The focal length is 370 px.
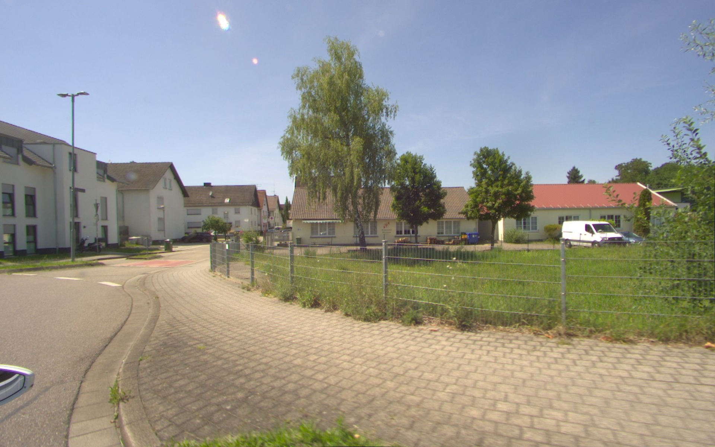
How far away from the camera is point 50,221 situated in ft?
97.3

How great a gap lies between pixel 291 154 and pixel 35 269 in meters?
15.6

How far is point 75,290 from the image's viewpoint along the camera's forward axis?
941 centimetres

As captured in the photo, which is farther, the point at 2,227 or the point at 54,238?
the point at 54,238

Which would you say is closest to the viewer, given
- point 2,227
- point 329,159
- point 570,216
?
point 329,159

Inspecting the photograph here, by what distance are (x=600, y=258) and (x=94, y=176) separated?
4051cm

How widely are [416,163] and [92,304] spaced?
81.3ft

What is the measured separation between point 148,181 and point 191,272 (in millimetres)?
39578

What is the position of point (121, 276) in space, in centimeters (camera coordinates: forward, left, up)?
(1282, 829, -158)

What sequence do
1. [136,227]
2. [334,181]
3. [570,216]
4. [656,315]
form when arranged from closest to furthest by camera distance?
[656,315] < [334,181] < [570,216] < [136,227]

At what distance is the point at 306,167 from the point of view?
21.7 metres

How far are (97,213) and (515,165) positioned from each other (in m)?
36.9

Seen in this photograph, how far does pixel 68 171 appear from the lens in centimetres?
3002

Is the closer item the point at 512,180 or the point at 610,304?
the point at 610,304

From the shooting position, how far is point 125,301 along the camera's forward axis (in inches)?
307

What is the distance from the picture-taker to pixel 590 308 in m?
8.19

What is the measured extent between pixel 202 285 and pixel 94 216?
1198 inches

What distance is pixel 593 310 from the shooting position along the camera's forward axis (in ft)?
27.0

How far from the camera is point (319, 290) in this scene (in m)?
6.71

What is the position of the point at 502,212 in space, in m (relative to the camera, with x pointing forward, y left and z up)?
(27.93, -11.02, 1.33)

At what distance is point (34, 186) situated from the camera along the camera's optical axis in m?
28.5

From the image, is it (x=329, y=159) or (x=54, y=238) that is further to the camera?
(x=54, y=238)

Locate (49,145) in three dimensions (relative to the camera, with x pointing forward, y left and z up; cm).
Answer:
(2962, 2497, 657)
